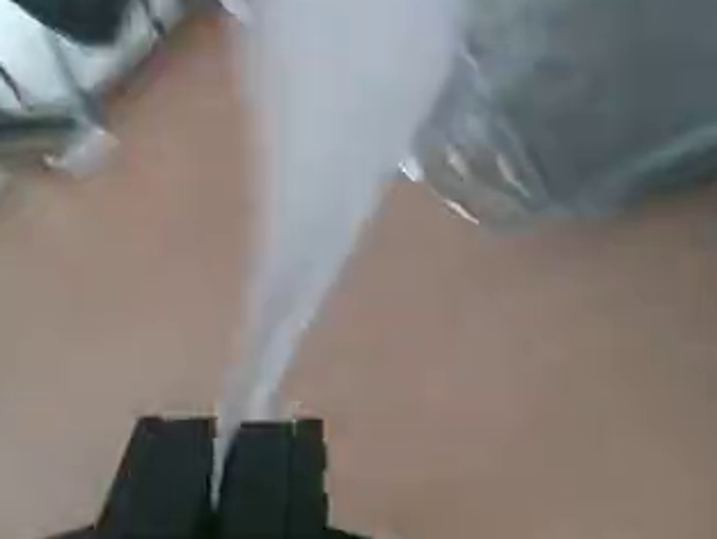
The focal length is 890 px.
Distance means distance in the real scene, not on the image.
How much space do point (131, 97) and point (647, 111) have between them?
1.547 feet

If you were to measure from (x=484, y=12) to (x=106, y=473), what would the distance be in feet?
1.990

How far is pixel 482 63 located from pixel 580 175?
0.336ft

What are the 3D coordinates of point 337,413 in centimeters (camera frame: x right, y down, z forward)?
(-1.9, 11.8, 74.6)

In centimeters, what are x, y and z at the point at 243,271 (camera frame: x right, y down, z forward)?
(-10.1, 0.1, 77.4)

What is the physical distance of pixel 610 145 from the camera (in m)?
0.587

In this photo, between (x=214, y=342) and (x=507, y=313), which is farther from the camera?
(x=214, y=342)

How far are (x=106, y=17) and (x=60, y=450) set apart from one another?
1.541ft

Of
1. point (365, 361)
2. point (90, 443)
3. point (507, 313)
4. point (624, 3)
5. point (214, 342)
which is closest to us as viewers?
point (624, 3)

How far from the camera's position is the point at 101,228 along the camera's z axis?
2.829ft

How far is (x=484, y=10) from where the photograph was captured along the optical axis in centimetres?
60.5

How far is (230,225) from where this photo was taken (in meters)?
0.771

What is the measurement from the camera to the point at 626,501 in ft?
2.078

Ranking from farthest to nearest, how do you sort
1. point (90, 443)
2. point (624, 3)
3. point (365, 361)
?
point (90, 443), point (365, 361), point (624, 3)

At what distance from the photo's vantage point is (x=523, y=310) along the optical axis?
644 mm

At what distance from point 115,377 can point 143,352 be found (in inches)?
2.10

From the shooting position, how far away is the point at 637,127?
0.575m

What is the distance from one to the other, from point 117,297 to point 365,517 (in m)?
0.319

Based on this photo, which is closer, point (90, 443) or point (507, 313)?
point (507, 313)

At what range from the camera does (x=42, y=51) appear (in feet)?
2.874

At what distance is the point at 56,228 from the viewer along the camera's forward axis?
900 mm

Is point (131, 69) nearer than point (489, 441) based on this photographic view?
No

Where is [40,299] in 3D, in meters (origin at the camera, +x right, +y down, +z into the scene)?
(-0.341, 0.032, 0.928)
